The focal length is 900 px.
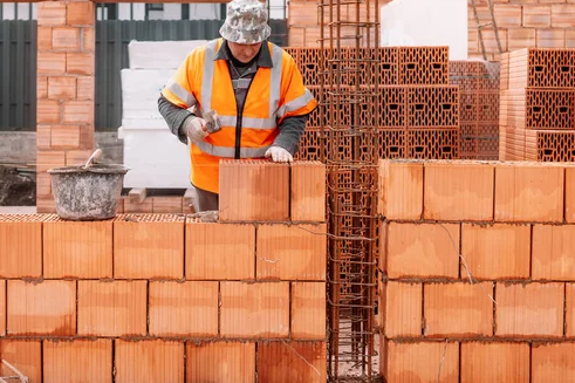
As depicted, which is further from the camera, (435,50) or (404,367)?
(435,50)

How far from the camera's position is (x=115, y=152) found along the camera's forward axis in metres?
17.2

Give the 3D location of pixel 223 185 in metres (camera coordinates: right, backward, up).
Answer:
(-0.35, -4.90, 0.03)

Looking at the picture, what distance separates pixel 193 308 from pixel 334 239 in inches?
36.9

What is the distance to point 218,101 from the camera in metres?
5.46

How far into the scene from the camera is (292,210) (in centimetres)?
492

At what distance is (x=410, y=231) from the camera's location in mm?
4972

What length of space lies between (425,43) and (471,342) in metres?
5.25

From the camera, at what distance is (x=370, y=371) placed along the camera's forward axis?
511 centimetres

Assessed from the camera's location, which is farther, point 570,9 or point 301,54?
point 570,9

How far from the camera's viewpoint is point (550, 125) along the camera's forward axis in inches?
338

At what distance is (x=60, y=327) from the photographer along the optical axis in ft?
16.1

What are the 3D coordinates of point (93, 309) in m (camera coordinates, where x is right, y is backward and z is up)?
(-1.07, -4.90, -0.65)

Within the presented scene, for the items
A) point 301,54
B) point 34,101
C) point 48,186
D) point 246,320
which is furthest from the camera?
point 34,101

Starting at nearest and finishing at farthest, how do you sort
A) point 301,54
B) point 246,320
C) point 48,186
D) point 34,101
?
1. point 246,320
2. point 301,54
3. point 48,186
4. point 34,101

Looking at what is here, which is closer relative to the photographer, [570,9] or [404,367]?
[404,367]

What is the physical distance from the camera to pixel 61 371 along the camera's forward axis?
493 centimetres

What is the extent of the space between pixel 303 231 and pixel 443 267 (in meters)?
0.80

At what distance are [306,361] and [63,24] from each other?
7.46 meters

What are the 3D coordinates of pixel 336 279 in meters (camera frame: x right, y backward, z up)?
(0.29, -5.31, -0.52)

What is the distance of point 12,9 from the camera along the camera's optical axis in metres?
22.8

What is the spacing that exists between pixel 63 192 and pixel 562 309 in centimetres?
283

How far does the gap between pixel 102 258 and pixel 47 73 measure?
684 centimetres
